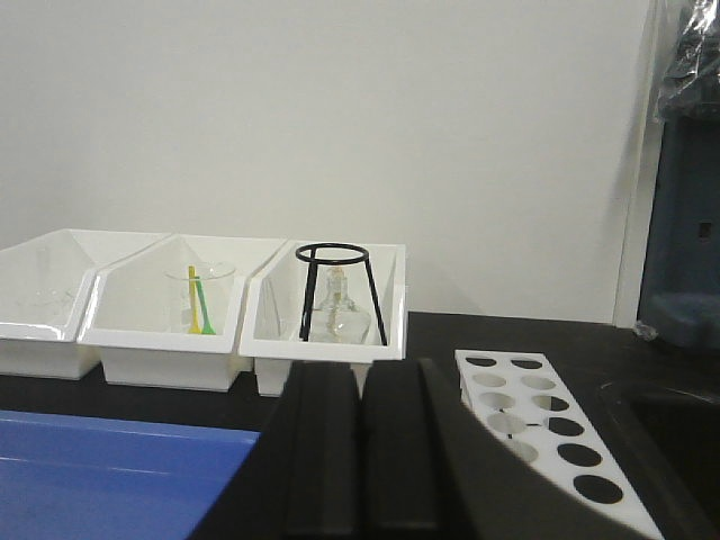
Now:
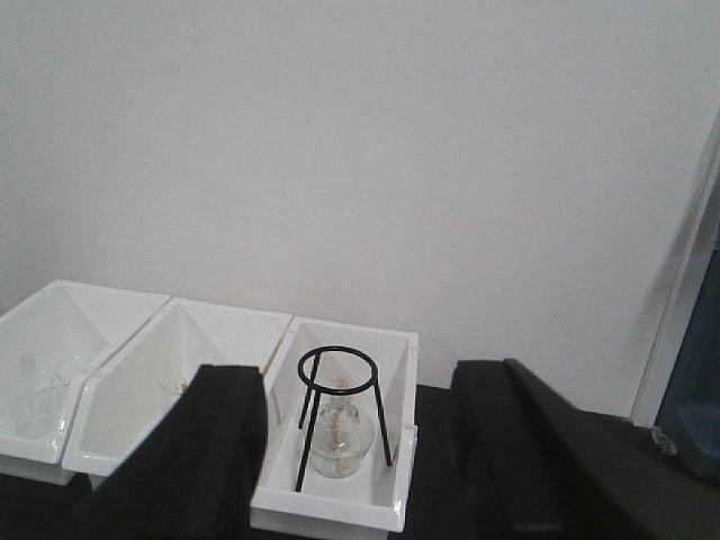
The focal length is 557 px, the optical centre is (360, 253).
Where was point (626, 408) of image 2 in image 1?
[607, 315]
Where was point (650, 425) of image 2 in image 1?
[632, 324]
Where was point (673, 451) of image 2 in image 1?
[654, 335]
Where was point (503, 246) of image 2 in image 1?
[476, 163]
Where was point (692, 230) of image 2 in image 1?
[641, 128]
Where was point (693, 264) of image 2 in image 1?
[647, 160]
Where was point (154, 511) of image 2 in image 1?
on the gripper
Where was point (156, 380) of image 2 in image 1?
[162, 299]
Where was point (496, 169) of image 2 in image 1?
[463, 90]
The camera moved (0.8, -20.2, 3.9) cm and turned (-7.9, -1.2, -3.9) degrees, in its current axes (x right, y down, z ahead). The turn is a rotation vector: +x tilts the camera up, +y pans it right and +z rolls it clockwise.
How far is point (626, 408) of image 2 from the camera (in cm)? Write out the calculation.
Same point in image 1: (607, 315)
Lens distortion: small
Without the rotation = (607, 315) rotated by (7.9, 1.2, 3.9) degrees = (617, 255)
Parallax in y = 255 - 408 = -153 px
Pixels from centre = 255 - 253 = 2 px
Depth = (focal length * move down - pixels from centre * move ahead) / parallax = (557 * (-20.2) - 2 * 3.9) / (-153) = (-11251.4 - 7.8) / (-153) = -11259.2 / (-153) = 73.6 cm
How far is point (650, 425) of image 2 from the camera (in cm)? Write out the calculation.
Same point in image 1: (632, 324)
Lens distortion: small
Without the rotation = (632, 324) rotated by (7.9, 1.2, 3.9) degrees = (641, 266)
Parallax in y = 266 - 425 = -159 px
Pixels from centre = 266 - 253 = 13 px
Depth = (focal length * move down - pixels from centre * move ahead) / parallax = (557 * (-20.2) - 13 * 3.9) / (-159) = (-11251.4 - 50.7) / (-159) = -11302.1 / (-159) = 71.1 cm
